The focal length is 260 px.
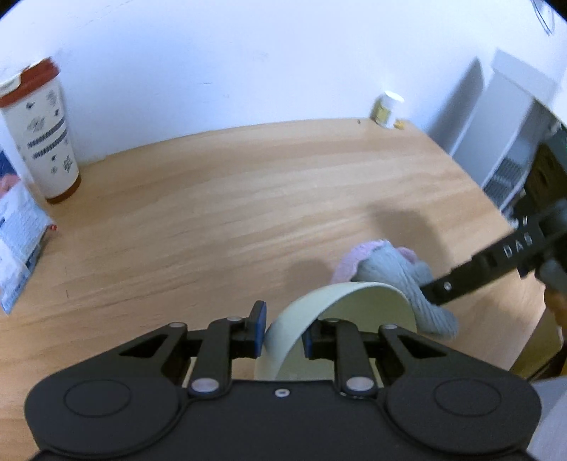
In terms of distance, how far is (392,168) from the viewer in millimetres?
373

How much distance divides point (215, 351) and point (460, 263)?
1.036 feet

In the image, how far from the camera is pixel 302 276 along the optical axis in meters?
0.242

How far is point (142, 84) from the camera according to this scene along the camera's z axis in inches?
10.36

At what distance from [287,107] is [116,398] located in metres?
0.432

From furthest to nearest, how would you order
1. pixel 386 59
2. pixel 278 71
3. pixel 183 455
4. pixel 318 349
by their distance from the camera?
pixel 386 59 → pixel 278 71 → pixel 318 349 → pixel 183 455

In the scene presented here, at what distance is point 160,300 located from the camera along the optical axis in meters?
0.207

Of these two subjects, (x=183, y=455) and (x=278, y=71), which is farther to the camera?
(x=278, y=71)

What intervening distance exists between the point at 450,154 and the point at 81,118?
83.9 centimetres

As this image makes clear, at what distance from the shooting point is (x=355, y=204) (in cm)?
31.1

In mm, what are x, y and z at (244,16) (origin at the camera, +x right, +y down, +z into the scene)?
(-51, -287, 244)

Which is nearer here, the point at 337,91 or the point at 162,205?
the point at 162,205

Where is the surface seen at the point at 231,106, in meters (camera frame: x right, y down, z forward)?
(-0.079, -0.199, 0.352)

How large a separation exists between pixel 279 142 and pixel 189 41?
0.650 ft

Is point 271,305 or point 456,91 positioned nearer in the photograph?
point 271,305

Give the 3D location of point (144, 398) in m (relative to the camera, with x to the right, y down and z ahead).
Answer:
(-0.033, 0.037, 0.048)

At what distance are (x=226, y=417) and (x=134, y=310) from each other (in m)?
0.191

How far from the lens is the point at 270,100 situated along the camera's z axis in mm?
369

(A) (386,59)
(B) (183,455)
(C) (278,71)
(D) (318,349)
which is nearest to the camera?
(B) (183,455)

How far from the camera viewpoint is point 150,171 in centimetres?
30.2

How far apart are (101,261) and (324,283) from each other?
222mm

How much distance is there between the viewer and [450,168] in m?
0.414

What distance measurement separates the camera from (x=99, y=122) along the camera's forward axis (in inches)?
10.59
